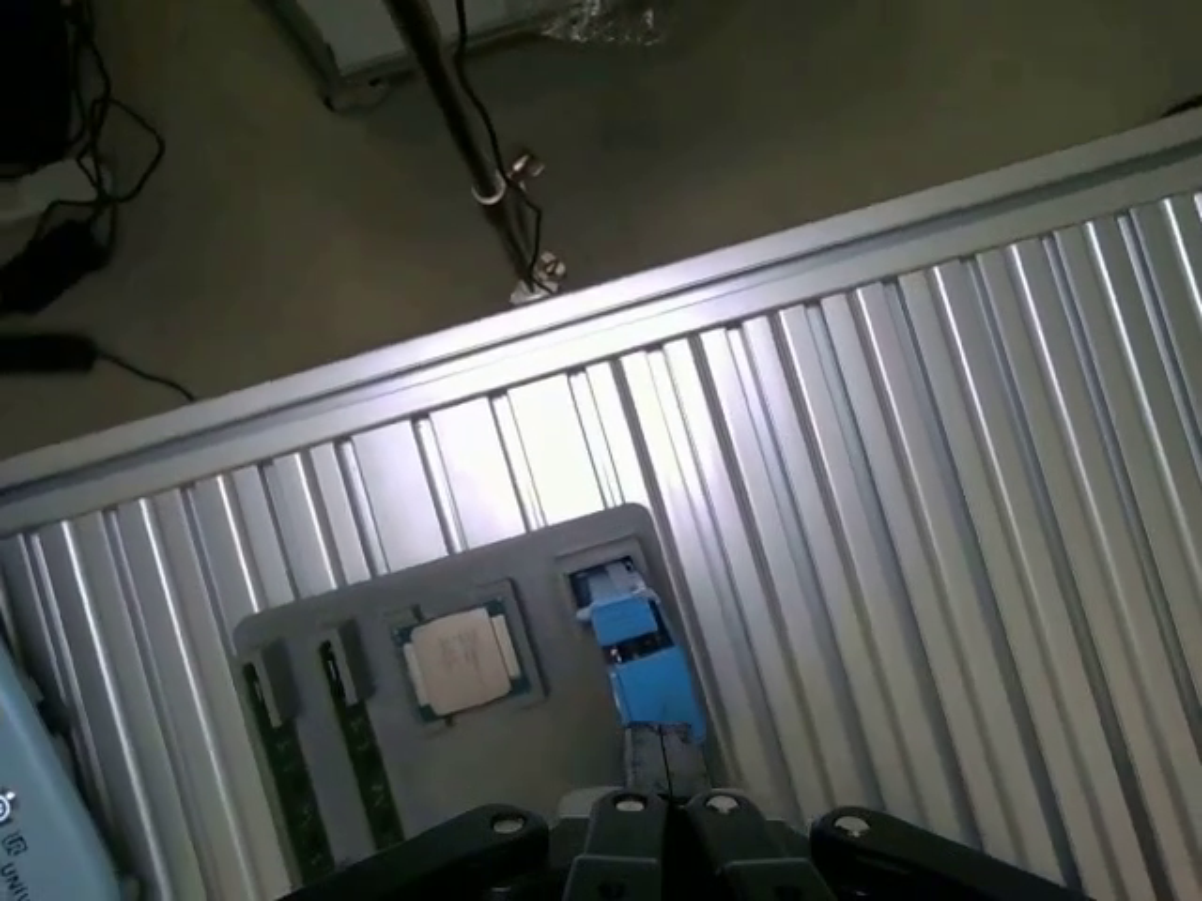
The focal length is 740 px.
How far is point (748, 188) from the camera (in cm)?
120.0
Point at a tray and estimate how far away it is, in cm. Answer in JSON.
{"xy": [564, 545], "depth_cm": 34.8}
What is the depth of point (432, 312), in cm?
120.4
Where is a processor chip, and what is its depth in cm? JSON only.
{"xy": [459, 663], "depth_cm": 33.1}
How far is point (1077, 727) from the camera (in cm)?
34.9
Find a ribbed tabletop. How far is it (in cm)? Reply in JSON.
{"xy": [940, 487], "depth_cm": 35.4}
